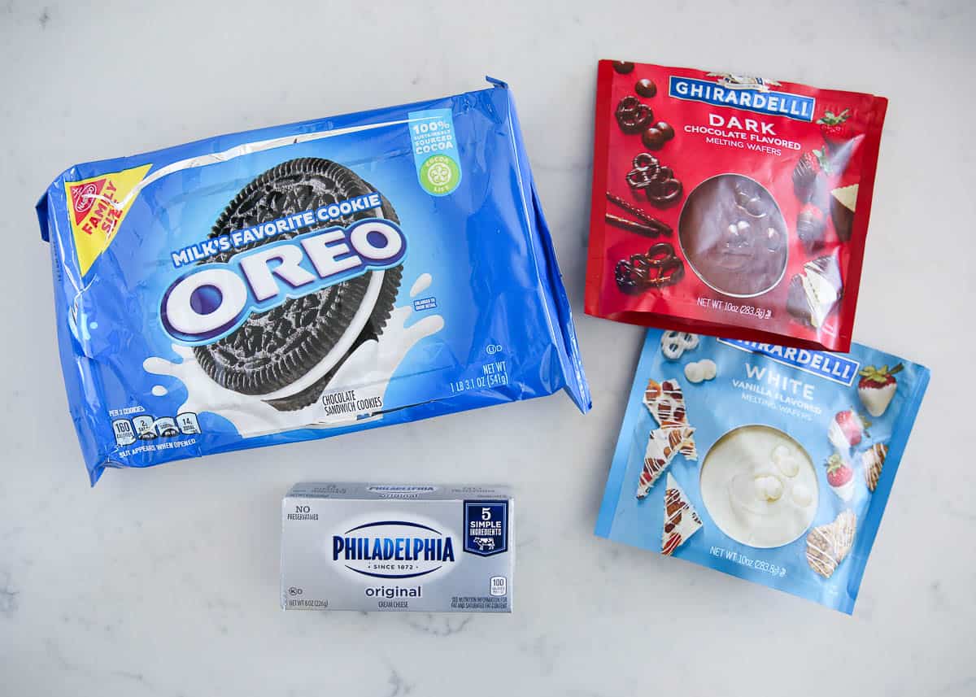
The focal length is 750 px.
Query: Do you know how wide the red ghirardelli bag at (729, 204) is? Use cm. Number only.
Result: 15.7
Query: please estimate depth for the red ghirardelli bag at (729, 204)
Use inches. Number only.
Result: 16.1
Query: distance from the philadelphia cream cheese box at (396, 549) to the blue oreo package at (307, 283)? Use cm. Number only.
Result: 15.1
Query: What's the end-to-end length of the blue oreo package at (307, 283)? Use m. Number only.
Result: 0.256
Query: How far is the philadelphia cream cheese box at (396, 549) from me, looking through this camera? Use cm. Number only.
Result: 40.8
